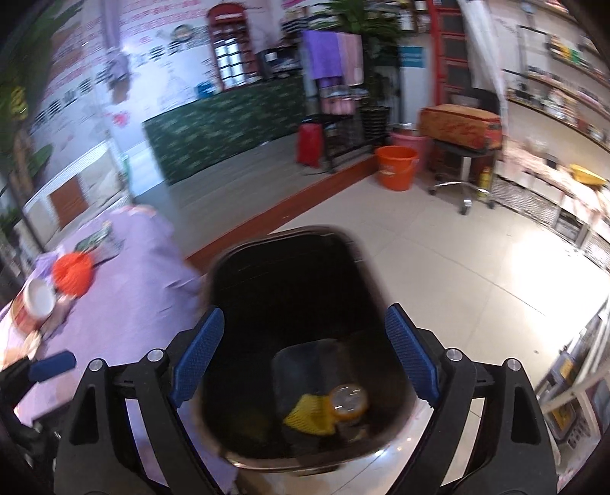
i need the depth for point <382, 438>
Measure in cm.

~13 cm

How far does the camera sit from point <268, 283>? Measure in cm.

~37 cm

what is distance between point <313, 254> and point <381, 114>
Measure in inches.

~74 in

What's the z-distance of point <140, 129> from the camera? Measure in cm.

~185 cm

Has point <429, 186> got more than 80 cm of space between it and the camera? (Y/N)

Y

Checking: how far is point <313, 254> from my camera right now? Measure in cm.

~35 cm

